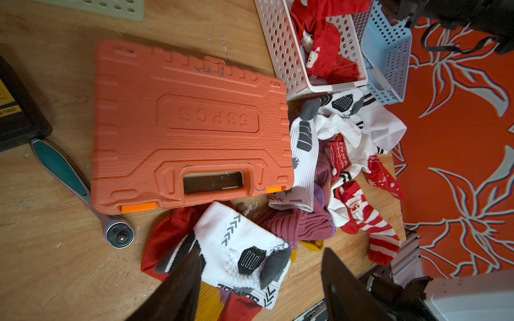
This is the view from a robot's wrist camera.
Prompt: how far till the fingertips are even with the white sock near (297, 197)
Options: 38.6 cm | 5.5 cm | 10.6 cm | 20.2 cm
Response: 20.2 cm

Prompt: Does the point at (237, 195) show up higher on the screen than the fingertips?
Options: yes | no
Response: yes

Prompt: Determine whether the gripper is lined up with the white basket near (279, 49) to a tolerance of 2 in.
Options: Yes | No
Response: No

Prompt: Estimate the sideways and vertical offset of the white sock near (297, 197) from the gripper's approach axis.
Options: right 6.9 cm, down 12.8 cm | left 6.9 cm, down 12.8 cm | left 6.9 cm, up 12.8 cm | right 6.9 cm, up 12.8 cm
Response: right 6.9 cm, down 12.8 cm

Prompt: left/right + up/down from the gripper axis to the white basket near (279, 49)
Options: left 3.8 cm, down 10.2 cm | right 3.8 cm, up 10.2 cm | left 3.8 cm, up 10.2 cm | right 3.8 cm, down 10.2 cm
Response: right 3.8 cm, up 10.2 cm

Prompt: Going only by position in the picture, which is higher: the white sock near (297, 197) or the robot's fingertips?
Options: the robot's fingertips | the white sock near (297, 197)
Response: the white sock near (297, 197)

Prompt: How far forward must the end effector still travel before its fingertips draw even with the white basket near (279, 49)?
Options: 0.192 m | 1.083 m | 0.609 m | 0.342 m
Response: 0.342 m

